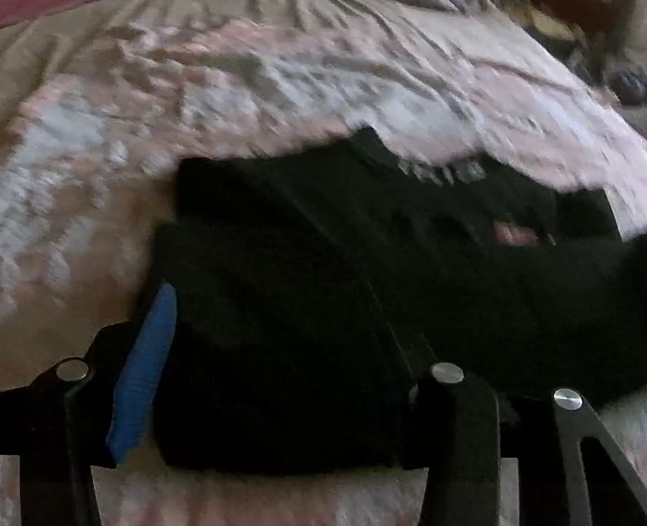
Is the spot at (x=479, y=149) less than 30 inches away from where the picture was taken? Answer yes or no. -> Yes.
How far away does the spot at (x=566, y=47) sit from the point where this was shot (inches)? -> About 56.1 inches.
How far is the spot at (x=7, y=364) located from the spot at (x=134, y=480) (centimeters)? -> About 9.4 centimeters.
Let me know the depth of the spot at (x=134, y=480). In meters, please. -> About 0.159 meters.
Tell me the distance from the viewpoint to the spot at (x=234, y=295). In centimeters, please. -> About 20.0 centimeters.
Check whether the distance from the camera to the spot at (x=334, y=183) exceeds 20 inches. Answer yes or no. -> No.
